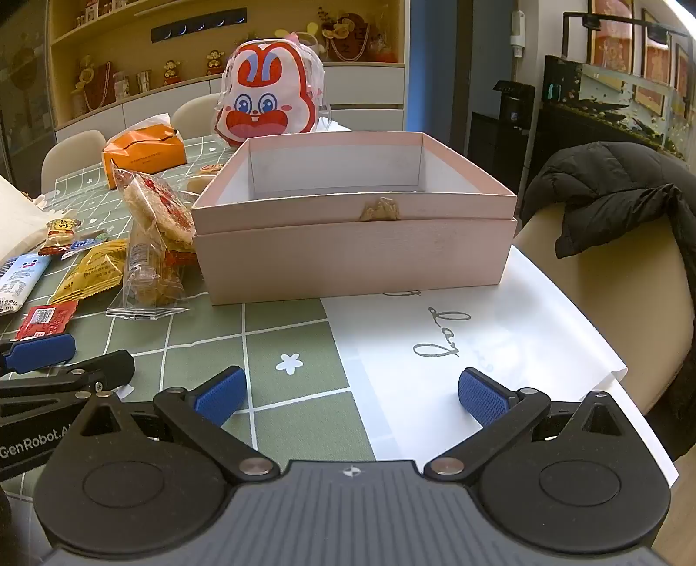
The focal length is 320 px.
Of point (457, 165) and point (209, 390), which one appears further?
point (457, 165)

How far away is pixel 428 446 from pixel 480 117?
7.596 ft

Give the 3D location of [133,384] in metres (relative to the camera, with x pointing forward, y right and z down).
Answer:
(0.144, -0.121, 0.050)

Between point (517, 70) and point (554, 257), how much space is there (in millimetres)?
2031

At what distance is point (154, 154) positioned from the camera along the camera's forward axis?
44.8cm

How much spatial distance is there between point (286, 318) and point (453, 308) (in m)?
0.10

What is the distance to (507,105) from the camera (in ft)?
5.73

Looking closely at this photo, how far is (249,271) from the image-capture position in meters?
0.18

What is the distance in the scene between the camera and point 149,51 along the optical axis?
1.00m

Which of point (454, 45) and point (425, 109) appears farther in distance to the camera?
point (425, 109)

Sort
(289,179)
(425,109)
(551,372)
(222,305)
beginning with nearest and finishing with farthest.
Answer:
(551,372) < (222,305) < (289,179) < (425,109)

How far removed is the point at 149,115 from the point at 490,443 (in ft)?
5.04

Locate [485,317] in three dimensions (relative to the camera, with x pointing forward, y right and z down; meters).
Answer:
(0.190, 0.083, 0.014)

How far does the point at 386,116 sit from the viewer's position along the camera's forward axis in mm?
1288

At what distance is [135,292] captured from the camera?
0.569 ft

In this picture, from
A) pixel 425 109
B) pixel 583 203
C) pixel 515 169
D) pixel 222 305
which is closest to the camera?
pixel 222 305

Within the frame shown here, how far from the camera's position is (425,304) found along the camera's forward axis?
199 mm

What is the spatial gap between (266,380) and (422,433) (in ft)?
0.26

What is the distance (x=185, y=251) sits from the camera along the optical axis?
0.19m

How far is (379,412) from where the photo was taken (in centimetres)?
14.1

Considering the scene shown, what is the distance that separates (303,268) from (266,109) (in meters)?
0.43

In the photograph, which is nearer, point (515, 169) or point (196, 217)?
point (196, 217)

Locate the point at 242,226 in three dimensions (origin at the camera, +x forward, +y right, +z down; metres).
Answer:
(0.168, -0.060, -0.037)
